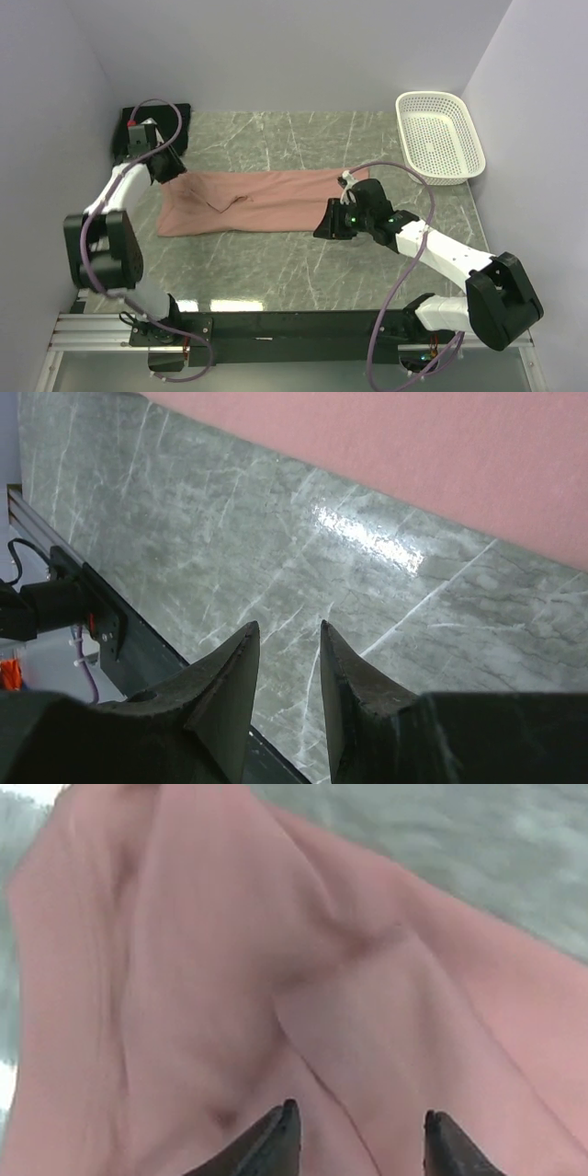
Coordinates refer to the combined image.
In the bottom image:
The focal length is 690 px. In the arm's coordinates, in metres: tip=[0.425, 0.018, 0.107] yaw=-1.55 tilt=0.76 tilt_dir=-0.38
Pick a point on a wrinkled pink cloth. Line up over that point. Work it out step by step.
Wrinkled pink cloth: at (531, 1073)
Where the gripper would land: (280, 1044)
Error right in the picture ≈ 0.098 m
Error up in the picture ≈ -0.017 m
Picture right, in the arm's axes = (cos(yaw), sin(yaw)) = (cos(-1.55), sin(-1.55)) = (0.021, -1.000)
Picture up, in the arm's axes = (-sin(yaw), cos(yaw)) = (1.000, 0.021)
Move = error right × picture right + error up × picture up = 0.098 × (0.021, -1.000) + (-0.017) × (1.000, 0.021) = (-0.015, -0.098) m
New position = tip + move = (0.425, 0.018) + (-0.015, -0.098) = (0.410, -0.080) m
Length of the move = √((-0.015)² + (-0.098)²) = 0.099 m
Lined up before moving (within 0.02 m)? 0.099 ≥ 0.02, so no
